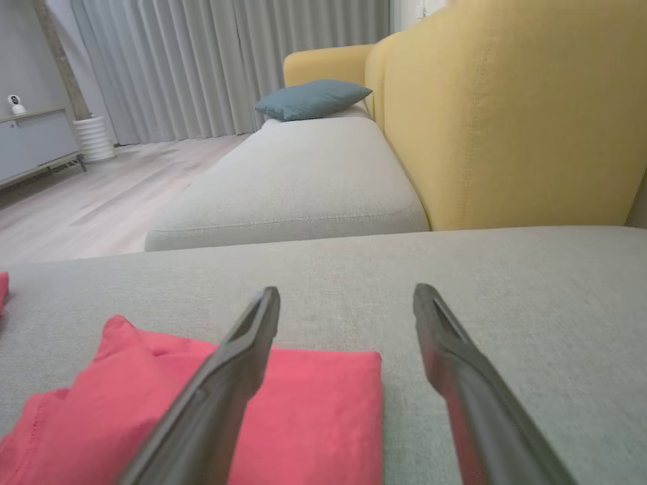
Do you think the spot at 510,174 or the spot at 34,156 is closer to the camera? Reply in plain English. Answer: the spot at 510,174
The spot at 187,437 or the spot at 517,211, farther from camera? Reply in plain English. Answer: The spot at 517,211 is farther.
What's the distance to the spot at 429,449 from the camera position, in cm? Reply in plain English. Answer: It's about 17.5 centimeters away.
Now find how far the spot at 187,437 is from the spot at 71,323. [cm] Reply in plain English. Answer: The distance is about 34.2 centimeters.
